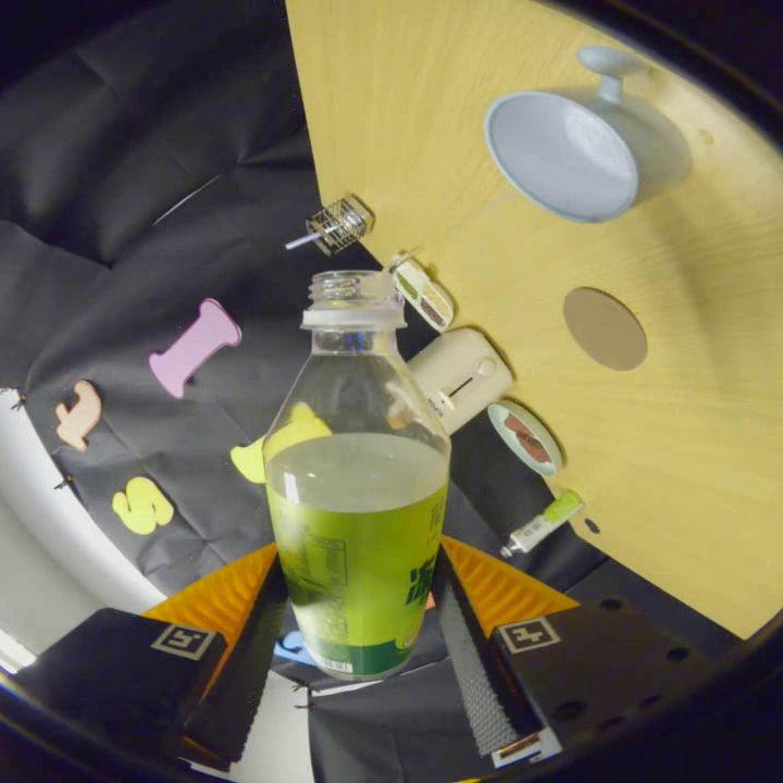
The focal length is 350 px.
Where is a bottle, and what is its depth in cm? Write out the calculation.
Position in the image: (357, 444)
Opposite edges: (265, 475), (447, 475)
Size in the image = 447 − 265 = 182 px
Real size ≈ 5.6 cm
Distance = focal length × real size ÷ size in the image = 350 × 5.6 ÷ 182 = 10.8 cm
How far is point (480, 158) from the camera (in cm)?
23.7
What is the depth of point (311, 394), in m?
0.106
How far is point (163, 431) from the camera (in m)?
0.901
